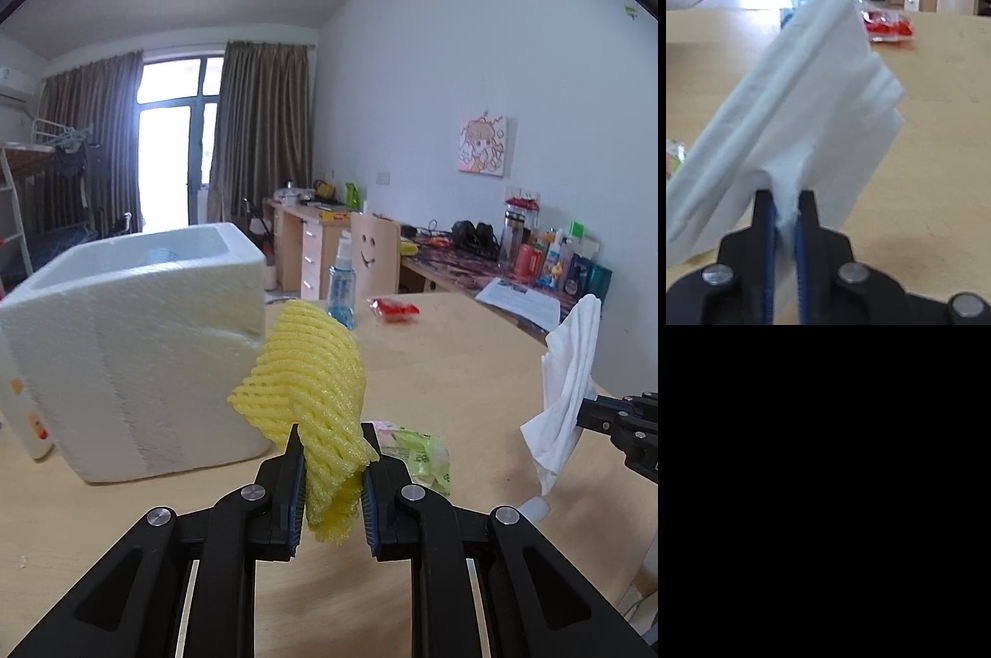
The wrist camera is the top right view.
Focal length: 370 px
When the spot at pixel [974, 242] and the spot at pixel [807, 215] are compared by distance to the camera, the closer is the spot at pixel [807, 215].
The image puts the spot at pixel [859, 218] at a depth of 242 mm.
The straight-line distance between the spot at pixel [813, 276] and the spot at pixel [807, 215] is 22 mm.
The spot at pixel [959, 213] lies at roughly 245 mm from the camera.
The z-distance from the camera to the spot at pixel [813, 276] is 83 mm.
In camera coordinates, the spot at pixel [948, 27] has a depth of 458 mm.
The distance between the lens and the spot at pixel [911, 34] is 396 mm.
